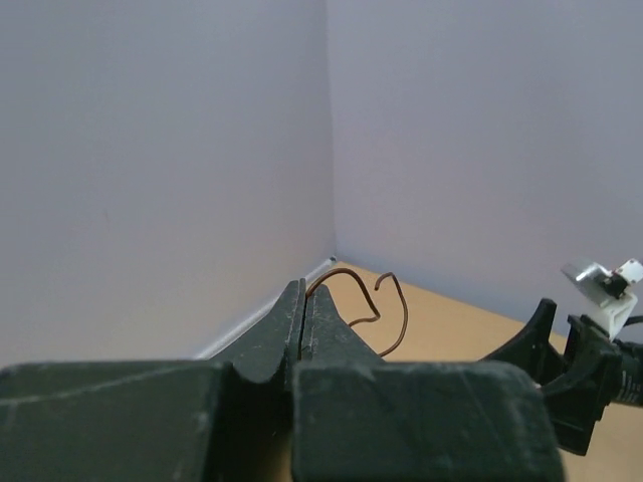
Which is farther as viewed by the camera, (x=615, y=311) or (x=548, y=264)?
(x=548, y=264)

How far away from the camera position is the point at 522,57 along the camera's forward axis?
0.645 metres

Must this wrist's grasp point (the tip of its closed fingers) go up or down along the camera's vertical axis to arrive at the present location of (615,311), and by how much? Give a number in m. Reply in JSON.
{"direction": "down", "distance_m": 0.044}

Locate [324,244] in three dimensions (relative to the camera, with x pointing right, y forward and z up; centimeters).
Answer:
(-0.1, 102.2, 0.5)

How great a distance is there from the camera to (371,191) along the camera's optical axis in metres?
0.934

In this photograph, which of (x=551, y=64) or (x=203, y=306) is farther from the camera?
(x=203, y=306)

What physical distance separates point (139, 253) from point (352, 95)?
0.553 m

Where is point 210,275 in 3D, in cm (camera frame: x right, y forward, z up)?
(-21.3, 73.5, -5.4)

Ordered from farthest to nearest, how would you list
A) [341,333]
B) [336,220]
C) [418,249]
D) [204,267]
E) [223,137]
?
[336,220], [418,249], [204,267], [223,137], [341,333]

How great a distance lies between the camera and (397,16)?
0.740 m

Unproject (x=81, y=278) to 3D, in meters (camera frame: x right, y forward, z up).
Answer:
(-0.338, 0.543, -0.045)

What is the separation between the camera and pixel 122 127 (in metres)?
0.531

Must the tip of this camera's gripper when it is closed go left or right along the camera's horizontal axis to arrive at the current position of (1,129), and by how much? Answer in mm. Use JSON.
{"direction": "left", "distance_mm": 349}

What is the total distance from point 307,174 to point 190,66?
35.8 cm

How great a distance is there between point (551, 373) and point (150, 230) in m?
0.576

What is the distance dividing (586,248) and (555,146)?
194 mm

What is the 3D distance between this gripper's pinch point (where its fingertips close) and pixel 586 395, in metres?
0.319

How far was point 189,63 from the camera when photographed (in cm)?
58.6

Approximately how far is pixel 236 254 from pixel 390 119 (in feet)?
1.401

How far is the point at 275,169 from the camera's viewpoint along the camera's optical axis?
2.620ft

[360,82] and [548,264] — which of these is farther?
[360,82]

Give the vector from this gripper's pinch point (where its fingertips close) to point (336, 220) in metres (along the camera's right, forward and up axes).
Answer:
(0.037, 0.888, 0.085)

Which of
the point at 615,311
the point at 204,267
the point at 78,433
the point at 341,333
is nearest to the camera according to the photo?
the point at 78,433

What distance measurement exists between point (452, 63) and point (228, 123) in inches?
16.52

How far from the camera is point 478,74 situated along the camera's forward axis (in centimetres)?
69.5

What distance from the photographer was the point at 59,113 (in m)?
0.468

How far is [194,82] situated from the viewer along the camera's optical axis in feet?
1.974
